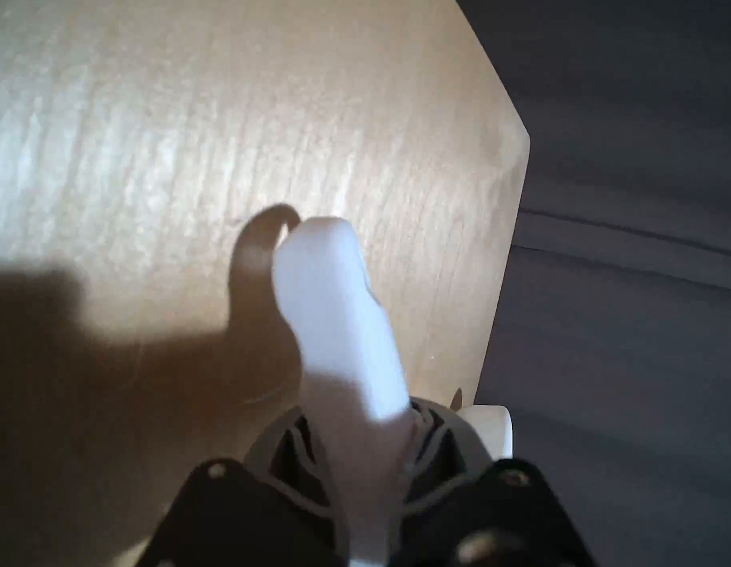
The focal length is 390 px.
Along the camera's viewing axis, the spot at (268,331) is 10.1 centimetres out.
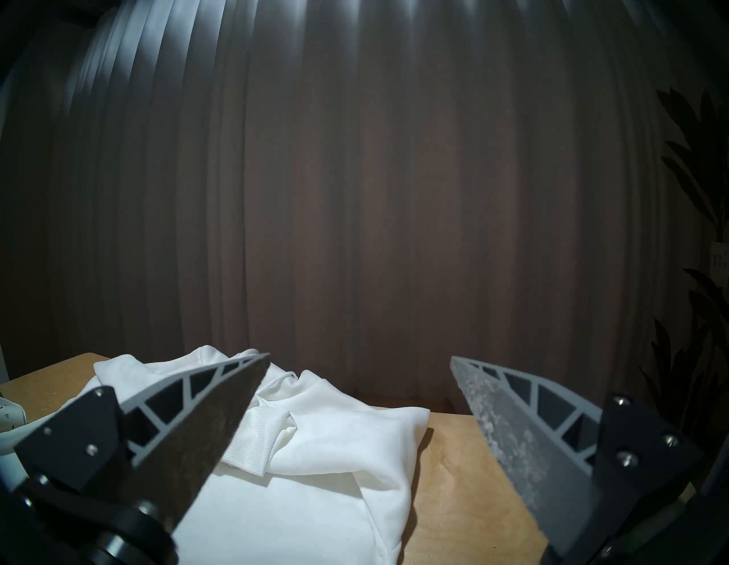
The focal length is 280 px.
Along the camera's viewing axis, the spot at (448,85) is 86.1 centimetres out.
